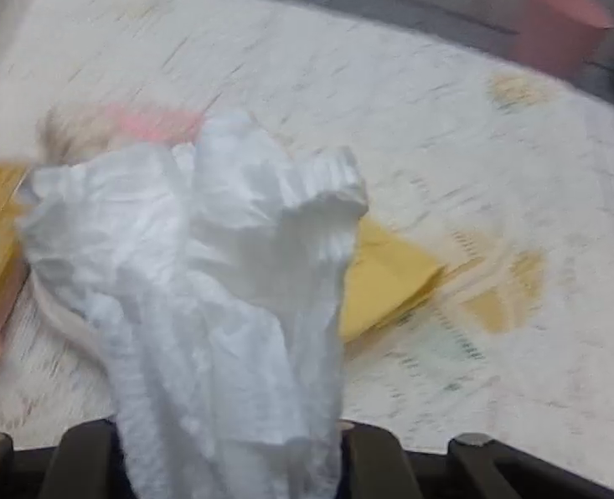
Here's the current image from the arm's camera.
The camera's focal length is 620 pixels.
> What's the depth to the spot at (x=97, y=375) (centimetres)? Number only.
24.4
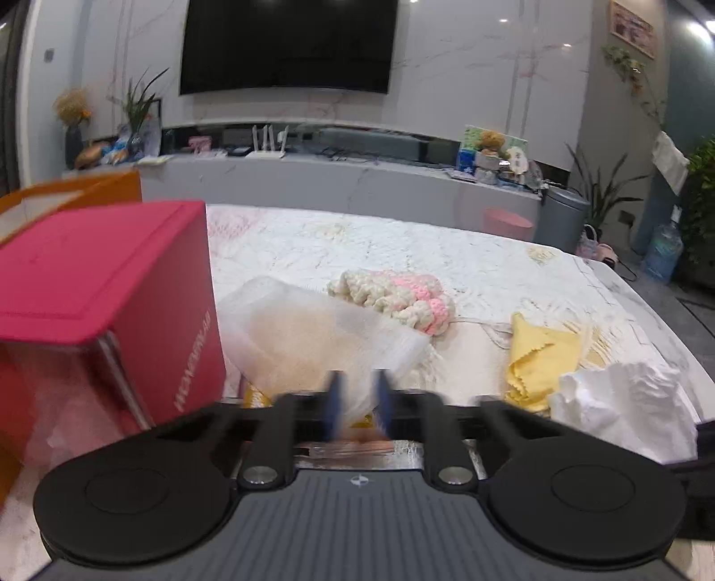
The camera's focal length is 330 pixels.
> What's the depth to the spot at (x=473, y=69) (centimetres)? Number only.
140.6
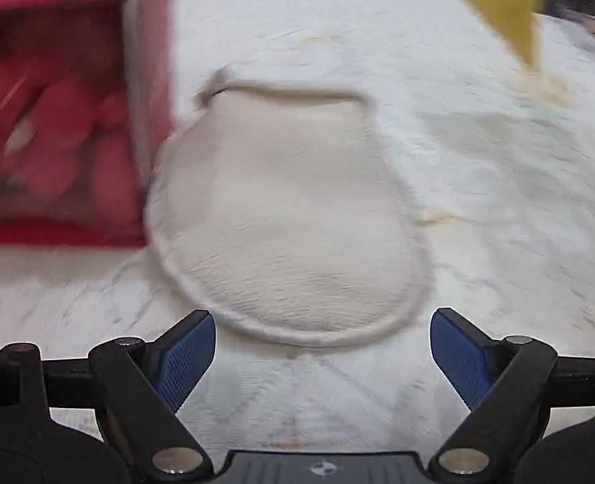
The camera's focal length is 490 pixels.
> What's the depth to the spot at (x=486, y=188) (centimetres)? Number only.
22.3
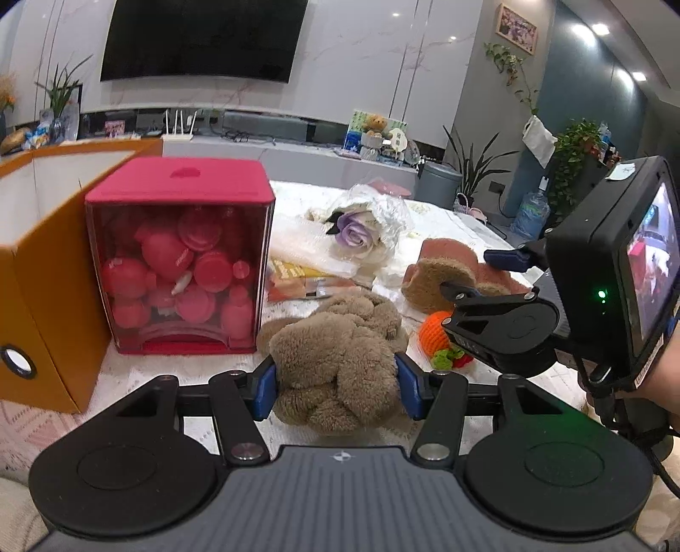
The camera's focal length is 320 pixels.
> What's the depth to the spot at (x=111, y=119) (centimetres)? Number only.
141.7
